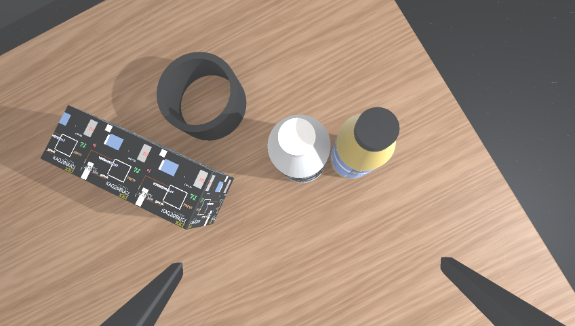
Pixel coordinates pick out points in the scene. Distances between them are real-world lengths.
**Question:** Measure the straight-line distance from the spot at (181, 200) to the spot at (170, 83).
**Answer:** ~14.7 centimetres.

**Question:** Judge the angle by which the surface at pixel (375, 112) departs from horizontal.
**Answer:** ~0°.

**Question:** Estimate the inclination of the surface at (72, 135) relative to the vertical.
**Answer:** ~90°.

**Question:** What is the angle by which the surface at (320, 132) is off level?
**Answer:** ~59°.

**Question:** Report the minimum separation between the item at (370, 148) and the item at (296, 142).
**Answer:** ~0.5 centimetres.

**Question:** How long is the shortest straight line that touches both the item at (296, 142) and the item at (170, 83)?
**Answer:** ~6.0 centimetres.

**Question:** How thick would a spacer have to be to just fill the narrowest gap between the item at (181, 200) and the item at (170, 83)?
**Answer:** ~2.5 centimetres.

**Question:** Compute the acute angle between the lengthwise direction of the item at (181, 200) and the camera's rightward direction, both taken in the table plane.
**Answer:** ~24°.

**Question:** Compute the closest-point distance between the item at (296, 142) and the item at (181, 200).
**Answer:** ~5.6 centimetres.

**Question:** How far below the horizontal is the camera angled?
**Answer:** ~82°.

